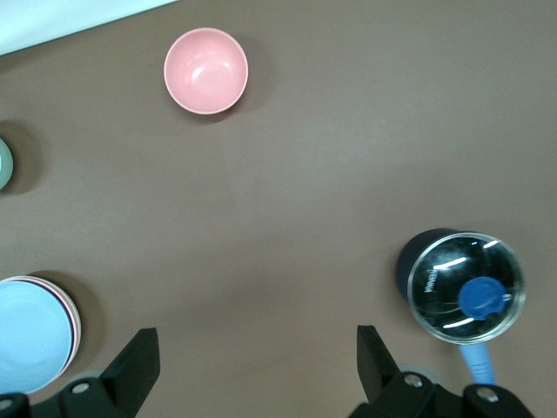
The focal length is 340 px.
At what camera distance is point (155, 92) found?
59.5 cm

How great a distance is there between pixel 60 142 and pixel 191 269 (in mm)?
335

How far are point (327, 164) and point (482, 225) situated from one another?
291mm

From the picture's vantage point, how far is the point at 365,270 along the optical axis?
600mm

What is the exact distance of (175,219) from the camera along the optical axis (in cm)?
61.0

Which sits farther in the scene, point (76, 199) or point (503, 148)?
point (76, 199)

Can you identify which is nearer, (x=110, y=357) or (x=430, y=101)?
(x=430, y=101)

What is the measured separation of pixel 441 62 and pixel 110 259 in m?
0.683

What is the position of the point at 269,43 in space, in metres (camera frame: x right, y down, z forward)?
(-0.020, -0.288, 0.578)

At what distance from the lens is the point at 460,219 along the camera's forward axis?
0.585 meters

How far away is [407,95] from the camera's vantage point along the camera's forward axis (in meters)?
0.573

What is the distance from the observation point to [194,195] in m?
0.605

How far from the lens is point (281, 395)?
62.3cm

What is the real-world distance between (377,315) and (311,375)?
16.5cm

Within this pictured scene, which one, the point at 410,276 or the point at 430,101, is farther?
the point at 430,101

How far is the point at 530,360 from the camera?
0.596 metres

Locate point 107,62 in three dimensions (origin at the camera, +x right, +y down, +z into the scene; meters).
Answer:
(-0.309, -0.264, 0.595)
